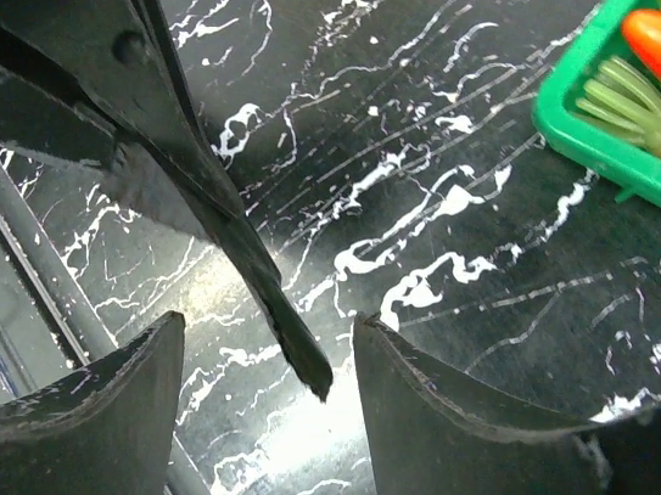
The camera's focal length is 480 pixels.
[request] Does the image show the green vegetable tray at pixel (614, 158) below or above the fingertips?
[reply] above
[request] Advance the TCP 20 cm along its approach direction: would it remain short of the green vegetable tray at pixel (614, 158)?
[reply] no
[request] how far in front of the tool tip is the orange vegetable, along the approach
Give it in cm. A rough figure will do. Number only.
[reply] 14
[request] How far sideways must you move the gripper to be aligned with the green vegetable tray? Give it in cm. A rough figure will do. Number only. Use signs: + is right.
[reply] 15
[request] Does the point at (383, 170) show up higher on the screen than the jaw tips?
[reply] yes
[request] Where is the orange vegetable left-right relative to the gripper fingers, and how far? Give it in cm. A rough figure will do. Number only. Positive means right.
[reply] 17
